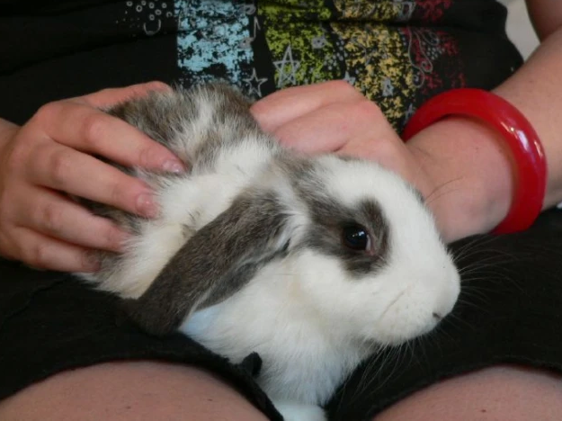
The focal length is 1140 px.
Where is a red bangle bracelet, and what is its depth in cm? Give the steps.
Position in the image: (510, 134)
Endpoints: (449, 91), (542, 204)
Span in the image = sqrt((542 - 449)^2 + (204 - 91)^2) = 146 px
Actual span ≈ 7.0 cm
Distance from the camera = focal length * actual span / span in the image = 1140 * 7.0 / 146 = 54.7 cm
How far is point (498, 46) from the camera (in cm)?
62.3
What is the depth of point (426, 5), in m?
0.59
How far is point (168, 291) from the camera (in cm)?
42.8
